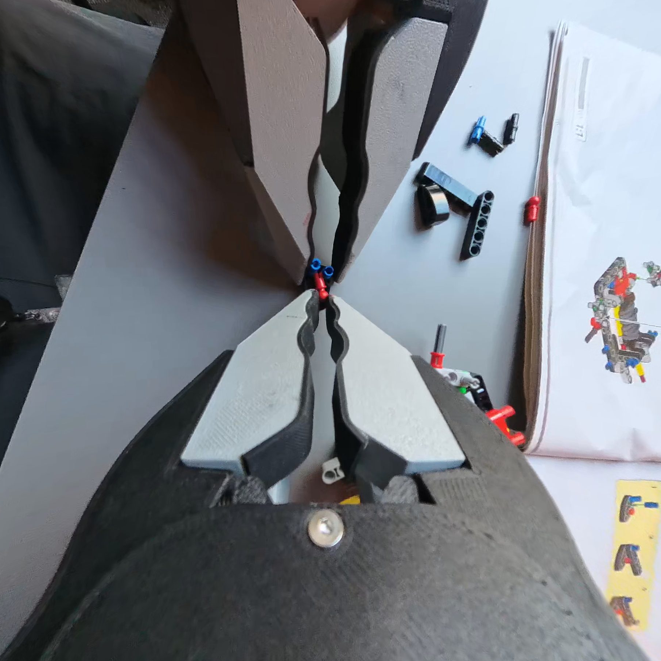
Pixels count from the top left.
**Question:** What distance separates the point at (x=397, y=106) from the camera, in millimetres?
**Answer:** 102 mm.

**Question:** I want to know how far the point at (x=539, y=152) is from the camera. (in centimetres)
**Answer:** It's 18.4 cm away.

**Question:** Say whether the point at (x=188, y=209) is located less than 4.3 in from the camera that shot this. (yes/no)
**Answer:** no

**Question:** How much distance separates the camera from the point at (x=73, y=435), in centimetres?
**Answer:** Roughly 13.9 cm.

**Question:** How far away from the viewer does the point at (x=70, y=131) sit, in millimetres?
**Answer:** Approximately 234 mm.

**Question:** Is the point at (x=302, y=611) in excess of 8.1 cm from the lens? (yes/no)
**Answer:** no

